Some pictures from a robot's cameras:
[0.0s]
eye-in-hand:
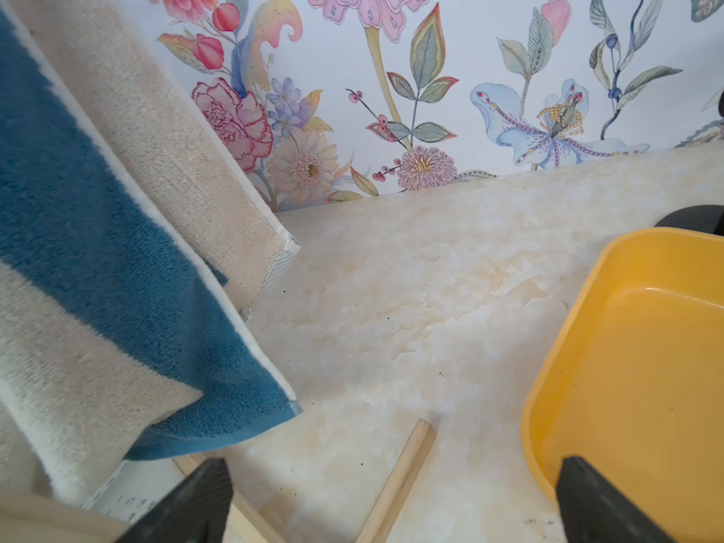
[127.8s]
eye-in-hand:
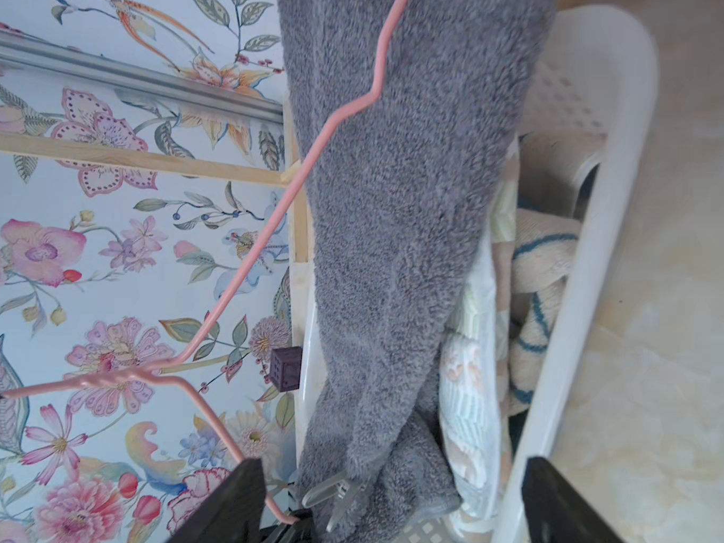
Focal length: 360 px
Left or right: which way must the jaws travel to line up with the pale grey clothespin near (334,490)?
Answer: left
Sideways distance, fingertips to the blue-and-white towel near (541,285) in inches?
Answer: right 3
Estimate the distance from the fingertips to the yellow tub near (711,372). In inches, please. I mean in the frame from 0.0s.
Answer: 13
